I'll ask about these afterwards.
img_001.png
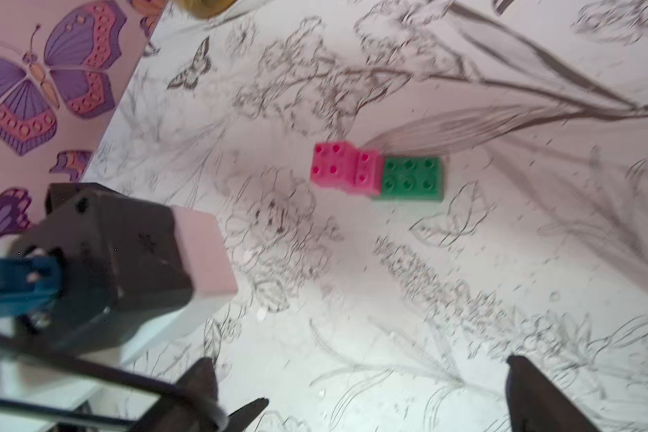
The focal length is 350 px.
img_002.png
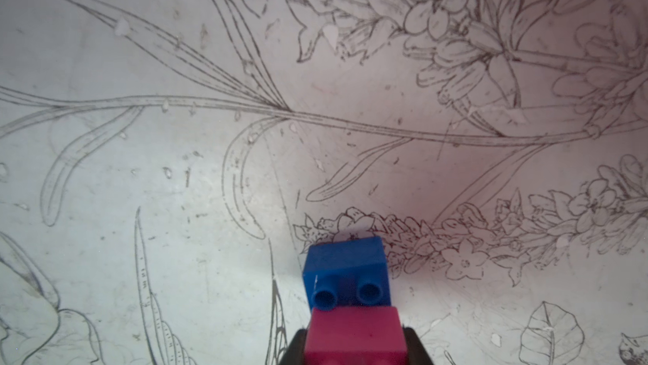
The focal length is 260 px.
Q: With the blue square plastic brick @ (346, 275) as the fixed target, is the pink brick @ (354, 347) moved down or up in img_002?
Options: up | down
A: up
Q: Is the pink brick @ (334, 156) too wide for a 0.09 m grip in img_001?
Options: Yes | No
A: No
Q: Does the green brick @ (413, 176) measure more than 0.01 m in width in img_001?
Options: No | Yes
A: Yes
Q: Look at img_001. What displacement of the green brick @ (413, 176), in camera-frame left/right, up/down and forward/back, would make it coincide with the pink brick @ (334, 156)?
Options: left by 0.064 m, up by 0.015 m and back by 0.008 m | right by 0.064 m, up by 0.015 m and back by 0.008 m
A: left by 0.064 m, up by 0.015 m and back by 0.008 m
